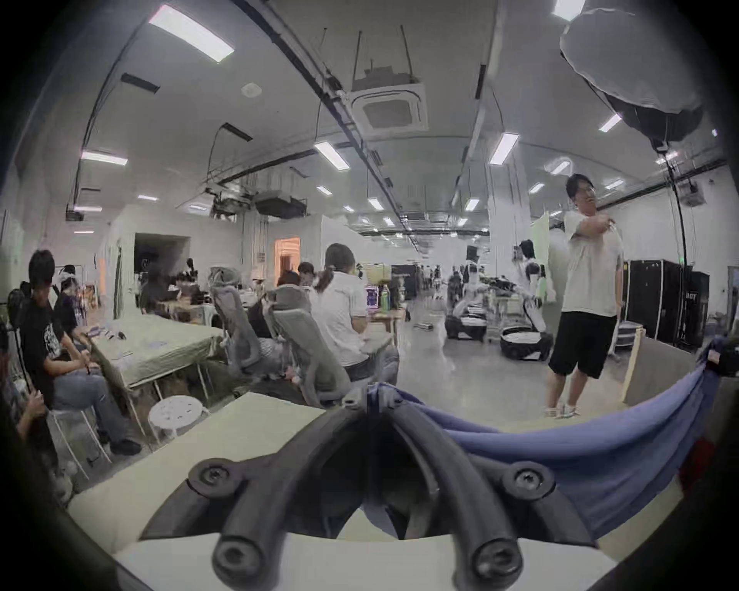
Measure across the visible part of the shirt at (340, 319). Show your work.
True size ≈ 53.7 cm
Endpoints: (334, 272), (347, 366)
Size in the image = √((347 − 334)² + (366 − 272)²) = 95 px
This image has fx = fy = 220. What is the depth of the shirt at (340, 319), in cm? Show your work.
Depth = focal length × true size ÷ size in the image = 220 × 53.7 ÷ 95 = 124.4 cm
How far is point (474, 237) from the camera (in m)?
6.702
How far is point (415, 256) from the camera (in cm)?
755.1
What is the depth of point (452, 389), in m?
1.884
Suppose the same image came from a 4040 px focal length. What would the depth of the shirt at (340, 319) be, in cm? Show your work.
Depth = focal length × true size ÷ size in the image = 4040 × 53.7 ÷ 95 = 2283.7 cm
